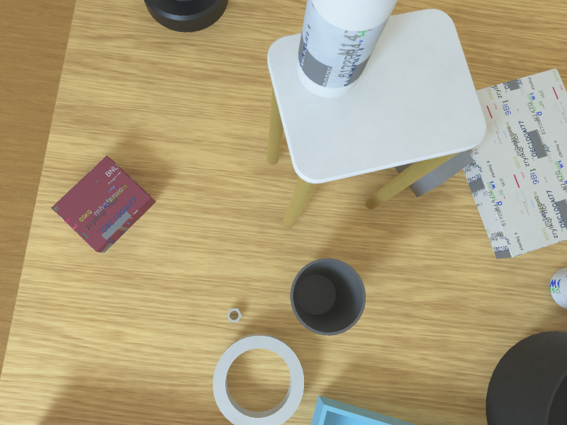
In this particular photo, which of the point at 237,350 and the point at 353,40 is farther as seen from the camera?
the point at 237,350

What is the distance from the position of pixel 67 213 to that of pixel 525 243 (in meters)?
0.548

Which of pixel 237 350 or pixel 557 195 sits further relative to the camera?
pixel 557 195

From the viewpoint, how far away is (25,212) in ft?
4.718

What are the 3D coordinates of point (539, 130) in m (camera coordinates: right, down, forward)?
(0.325, -0.104, 0.561)

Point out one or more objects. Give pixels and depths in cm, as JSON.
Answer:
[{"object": "box", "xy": [522, 164], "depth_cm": 55.2}, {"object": "cup", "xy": [327, 297], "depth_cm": 54.4}]

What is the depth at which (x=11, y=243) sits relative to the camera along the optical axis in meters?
1.420

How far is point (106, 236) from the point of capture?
517mm

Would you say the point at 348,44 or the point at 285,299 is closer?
the point at 348,44

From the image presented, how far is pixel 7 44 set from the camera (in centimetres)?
152.7

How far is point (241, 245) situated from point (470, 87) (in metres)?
0.331

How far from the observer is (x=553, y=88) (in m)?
0.571

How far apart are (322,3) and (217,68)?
0.400 m

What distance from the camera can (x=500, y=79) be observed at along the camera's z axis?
61.0 centimetres

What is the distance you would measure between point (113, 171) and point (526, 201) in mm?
506

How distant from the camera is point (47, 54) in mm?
1530

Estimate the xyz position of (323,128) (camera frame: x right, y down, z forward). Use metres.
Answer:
(0.027, -0.057, 0.299)

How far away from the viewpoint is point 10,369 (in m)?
0.514
